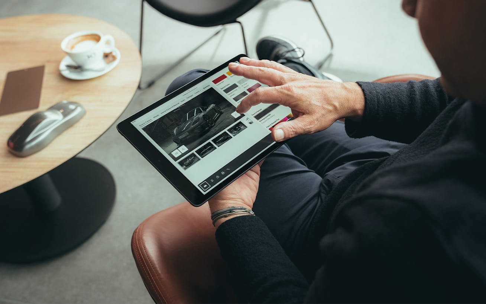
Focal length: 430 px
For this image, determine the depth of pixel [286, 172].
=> 76.2 centimeters
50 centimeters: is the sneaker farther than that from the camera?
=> yes
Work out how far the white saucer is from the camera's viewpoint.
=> 86.1 centimeters
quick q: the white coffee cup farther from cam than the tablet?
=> yes
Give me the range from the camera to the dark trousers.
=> 76.5 centimeters
